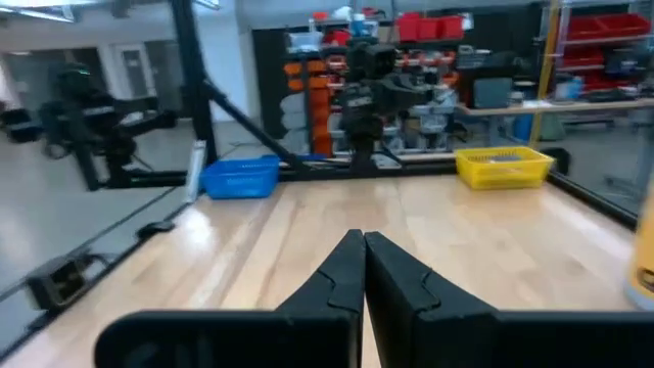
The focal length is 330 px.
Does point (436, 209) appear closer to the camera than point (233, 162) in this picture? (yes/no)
yes

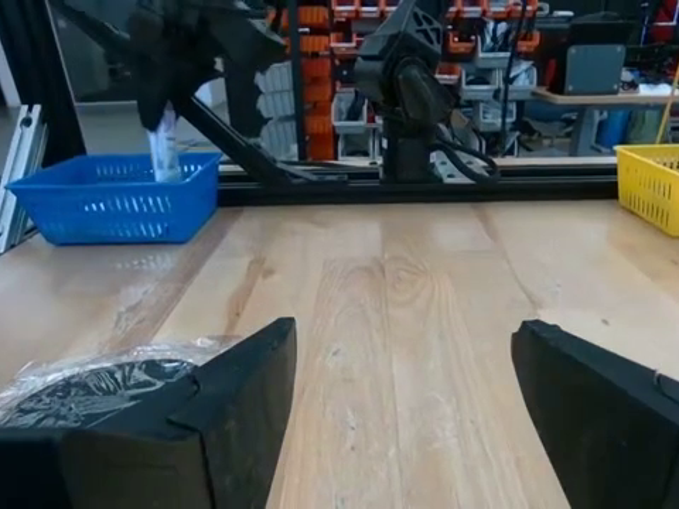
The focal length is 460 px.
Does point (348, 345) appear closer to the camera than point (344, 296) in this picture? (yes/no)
yes

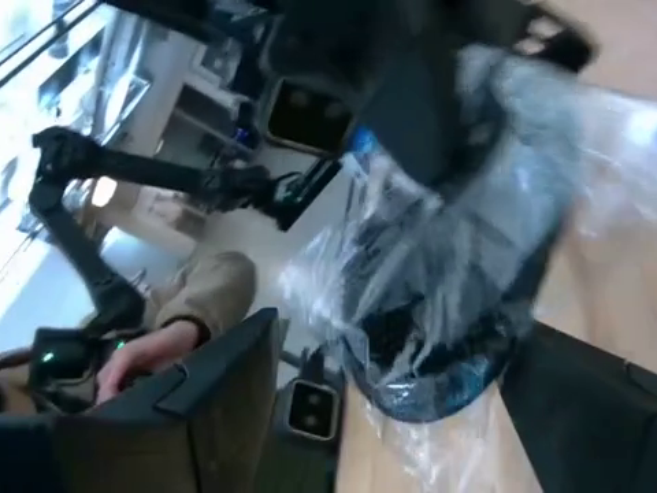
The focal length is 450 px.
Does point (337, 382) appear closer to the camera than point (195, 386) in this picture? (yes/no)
no

